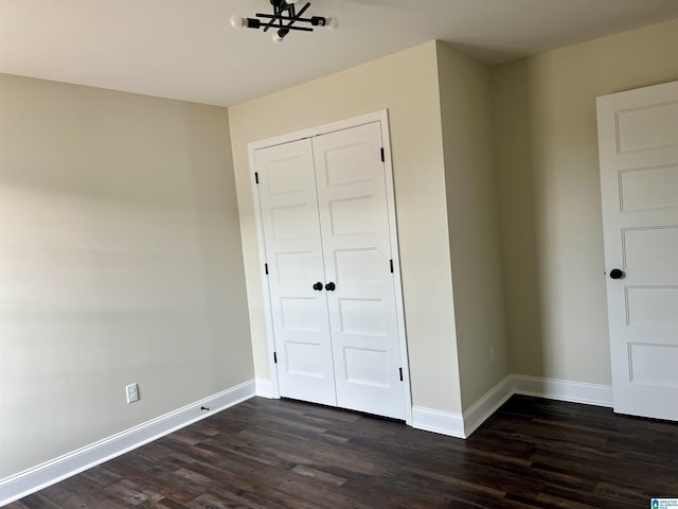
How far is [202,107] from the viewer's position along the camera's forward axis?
367 cm

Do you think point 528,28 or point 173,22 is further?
point 528,28

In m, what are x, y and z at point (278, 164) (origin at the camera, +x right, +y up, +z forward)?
(-0.46, 0.68, 3.60)

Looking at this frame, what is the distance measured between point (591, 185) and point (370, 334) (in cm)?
177

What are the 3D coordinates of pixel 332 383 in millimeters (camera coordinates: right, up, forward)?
(-51, -960, 3520)

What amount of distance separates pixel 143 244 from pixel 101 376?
900mm

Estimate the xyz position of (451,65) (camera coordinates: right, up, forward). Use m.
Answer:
(0.70, 1.18, 2.93)

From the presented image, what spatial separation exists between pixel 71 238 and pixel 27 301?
0.44 metres

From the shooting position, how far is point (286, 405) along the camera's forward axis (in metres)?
3.70

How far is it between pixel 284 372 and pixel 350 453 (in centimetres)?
112

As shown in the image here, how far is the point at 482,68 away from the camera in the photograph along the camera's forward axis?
3.29 metres

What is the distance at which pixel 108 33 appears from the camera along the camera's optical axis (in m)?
2.29

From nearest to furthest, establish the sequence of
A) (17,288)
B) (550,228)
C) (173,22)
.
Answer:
(173,22) < (17,288) < (550,228)

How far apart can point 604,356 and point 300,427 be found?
2109 millimetres

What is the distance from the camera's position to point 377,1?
221 cm

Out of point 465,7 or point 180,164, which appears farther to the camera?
point 180,164

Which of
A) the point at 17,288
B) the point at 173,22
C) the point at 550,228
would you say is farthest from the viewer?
the point at 550,228

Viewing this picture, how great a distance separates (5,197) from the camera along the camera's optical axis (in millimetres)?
2646

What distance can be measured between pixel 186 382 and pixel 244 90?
85.6 inches

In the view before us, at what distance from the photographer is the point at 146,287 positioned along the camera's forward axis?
3.26 metres

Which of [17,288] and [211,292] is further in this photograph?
[211,292]

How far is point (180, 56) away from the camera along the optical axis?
2.66 meters

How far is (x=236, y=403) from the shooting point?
12.5 feet
